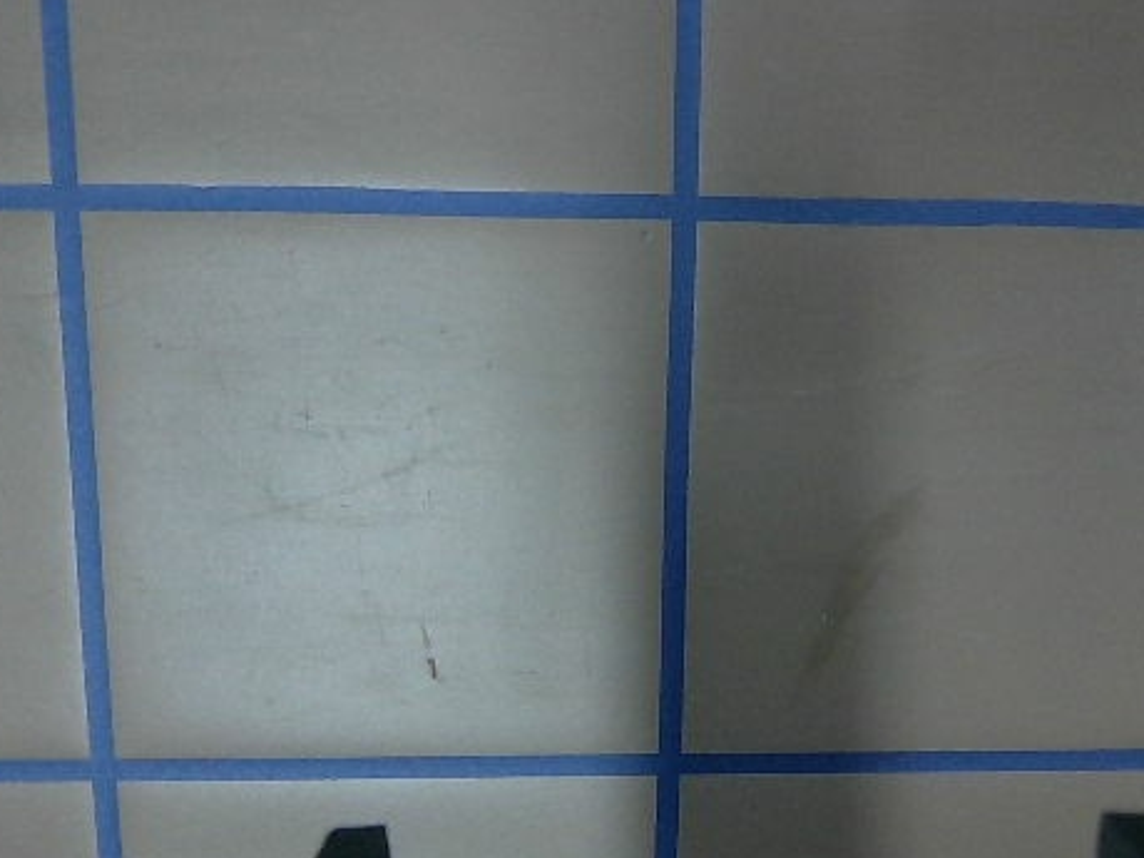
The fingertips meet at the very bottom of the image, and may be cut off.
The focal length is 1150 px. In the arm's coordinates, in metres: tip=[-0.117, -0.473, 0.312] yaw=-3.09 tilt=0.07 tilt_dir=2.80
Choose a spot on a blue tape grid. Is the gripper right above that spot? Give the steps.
Blue tape grid: at (60, 195)
Where the gripper would land: (630, 464)
Gap right in the picture ≈ -0.220 m
Gap up in the picture ≈ 0.114 m
Picture right, in the arm's axes = (cos(yaw), sin(yaw)) = (cos(-3.09), sin(-3.09)) = (-0.999, -0.052)
Picture up, in the arm's axes = (-sin(yaw), cos(yaw)) = (0.052, -0.999)
Move = gap right × picture right + gap up × picture up = -0.220 × (-0.999, -0.052) + 0.114 × (0.052, -0.999) = (0.226, -0.102) m
New position = tip + move = (-0.117, -0.473) + (0.226, -0.102) = (0.109, -0.575) m
Distance to move = √(0.226² + (-0.102)²) = 0.248 m
Lined up (within 0.02 m)? 0.248 ≥ 0.02, so no
